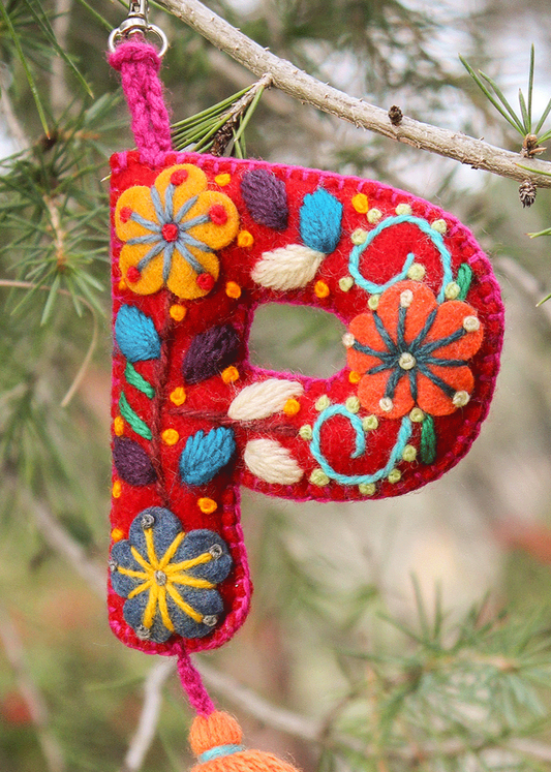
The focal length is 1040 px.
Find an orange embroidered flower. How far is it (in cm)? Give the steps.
Position in the image: (415, 352)
Edge pixels: (368, 409), (455, 301)
Size in the image = √((455 − 368)² + (409 − 301)²) = 139 px
Real size ≈ 3.0 cm
Depth = focal length × real size ÷ size in the image = 1040 × 3.0 ÷ 139 = 22.4 cm
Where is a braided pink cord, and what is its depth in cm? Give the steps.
Position in the image: (144, 98)
Edge pixels: (130, 40), (158, 163)
Size in the image = √((158 − 130)² + (163 − 40)²) = 126 px
Real size ≈ 2.8 cm
Depth = focal length × real size ÷ size in the image = 1040 × 2.8 ÷ 126 = 23.1 cm
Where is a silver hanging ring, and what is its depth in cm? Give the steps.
Position in the image: (133, 30)
Edge pixels: (111, 32), (165, 35)
Size in the image = √((165 − 111)² + (35 − 32)²) = 54 px
Real size ≈ 1.2 cm
Depth = focal length × real size ÷ size in the image = 1040 × 1.2 ÷ 54 = 23.1 cm
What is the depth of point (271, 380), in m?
0.235
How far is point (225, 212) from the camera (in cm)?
22.4
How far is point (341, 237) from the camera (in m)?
0.225
